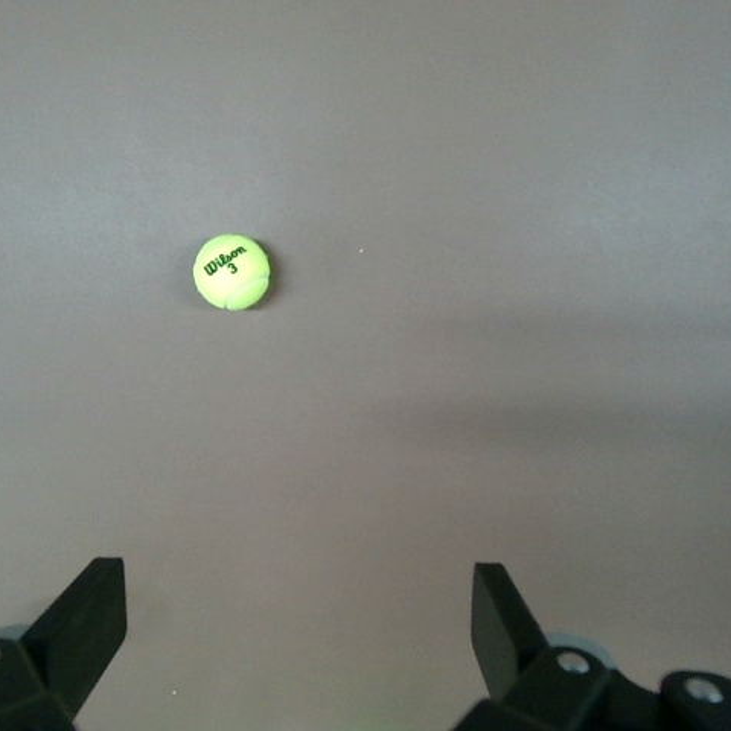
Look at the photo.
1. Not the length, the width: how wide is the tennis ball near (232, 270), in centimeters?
Somewhere near 6.6 cm.
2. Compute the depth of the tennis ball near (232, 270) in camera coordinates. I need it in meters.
That's 0.520 m.
